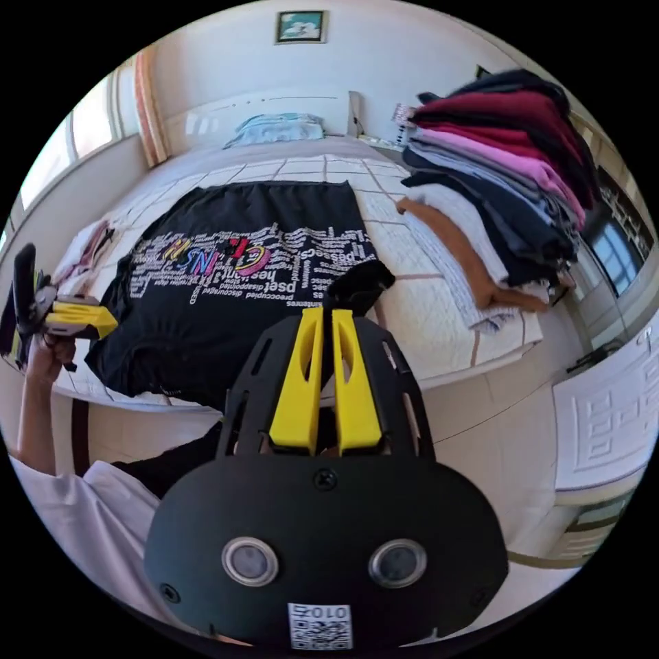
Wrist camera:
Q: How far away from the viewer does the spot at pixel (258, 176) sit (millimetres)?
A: 571 mm.
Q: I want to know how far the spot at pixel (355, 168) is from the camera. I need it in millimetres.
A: 645 mm.
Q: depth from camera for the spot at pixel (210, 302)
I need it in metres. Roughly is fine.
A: 0.29 m.
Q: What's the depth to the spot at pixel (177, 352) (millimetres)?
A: 254 mm.
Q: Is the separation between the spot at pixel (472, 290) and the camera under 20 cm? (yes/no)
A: No.
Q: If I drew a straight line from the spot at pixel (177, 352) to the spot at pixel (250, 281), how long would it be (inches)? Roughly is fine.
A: 7 in.
